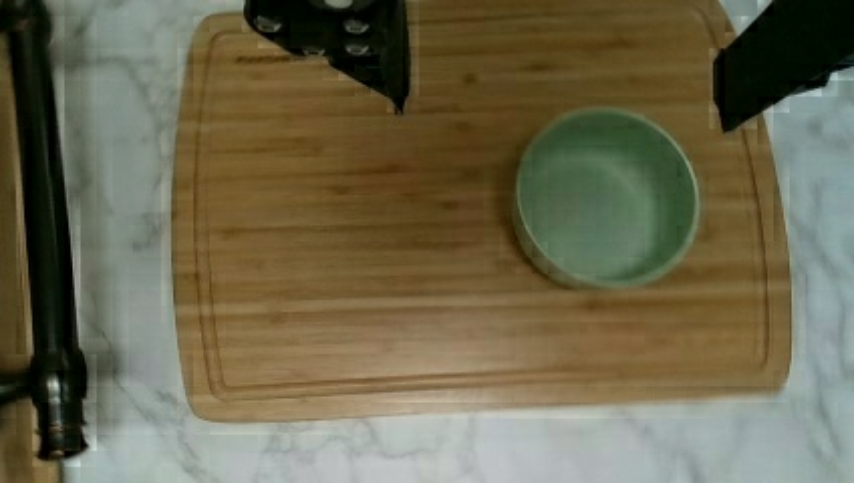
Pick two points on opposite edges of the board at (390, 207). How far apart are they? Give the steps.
Actual size: about 42.7 cm
Edges: (174, 219), (777, 188)
Size in the image = sqrt((777 - 174)^2 + (219 - 188)^2) = 604 px
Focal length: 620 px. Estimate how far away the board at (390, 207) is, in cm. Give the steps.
Depth = focal length * actual size / size in the image = 620 * 42.7 / 604 = 43.8 cm
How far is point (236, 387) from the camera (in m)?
0.40
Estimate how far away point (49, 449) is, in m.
0.32
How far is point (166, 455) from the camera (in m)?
0.41
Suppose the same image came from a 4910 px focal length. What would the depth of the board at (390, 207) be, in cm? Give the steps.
Depth = focal length * actual size / size in the image = 4910 * 42.7 / 604 = 347.1 cm
